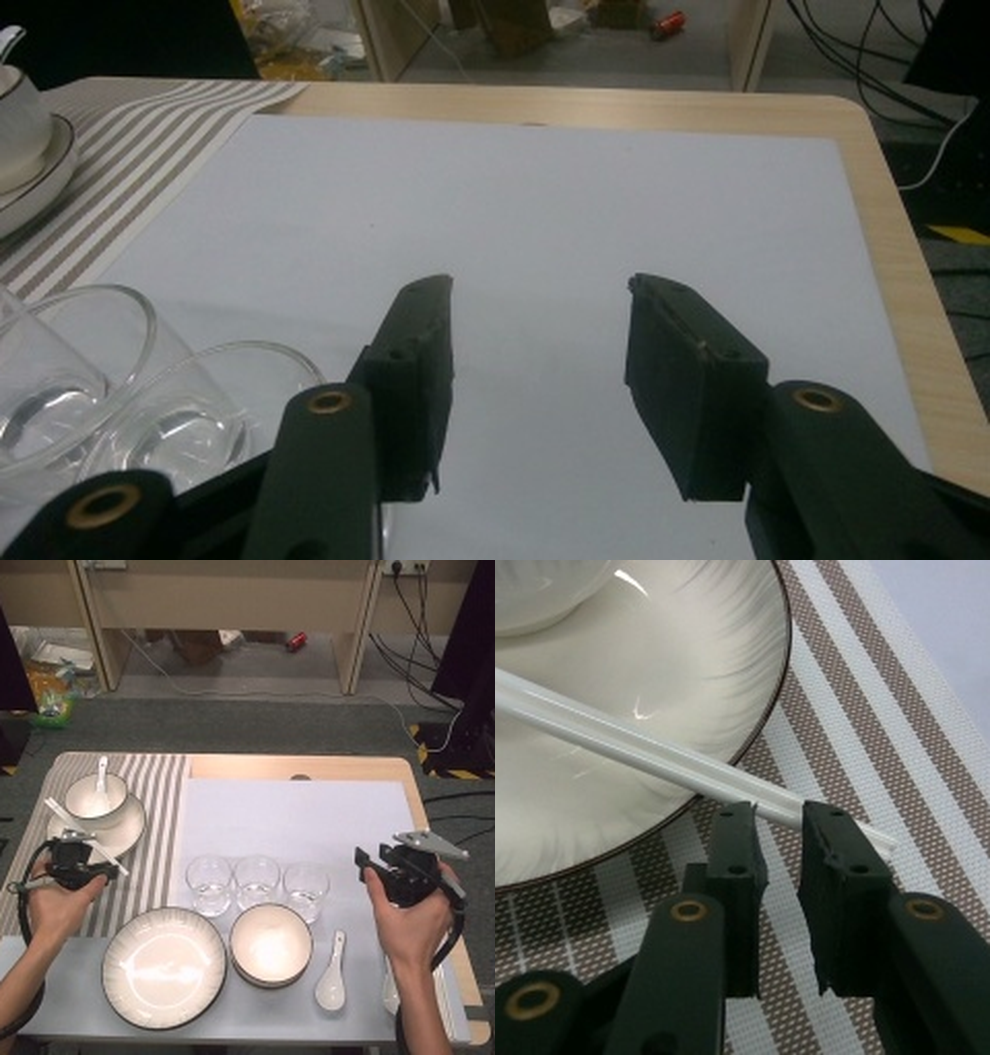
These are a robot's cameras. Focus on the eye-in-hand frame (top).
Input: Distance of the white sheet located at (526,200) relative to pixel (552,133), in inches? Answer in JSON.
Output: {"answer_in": 2.9}
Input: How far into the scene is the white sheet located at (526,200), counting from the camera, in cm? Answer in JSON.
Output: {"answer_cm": 32.7}
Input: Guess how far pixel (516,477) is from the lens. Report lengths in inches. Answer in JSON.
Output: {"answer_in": 8.4}
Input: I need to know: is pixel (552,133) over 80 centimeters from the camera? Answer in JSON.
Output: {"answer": false}
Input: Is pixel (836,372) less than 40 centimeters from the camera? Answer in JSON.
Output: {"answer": true}
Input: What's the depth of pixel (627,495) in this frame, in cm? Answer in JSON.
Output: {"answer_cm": 20.3}
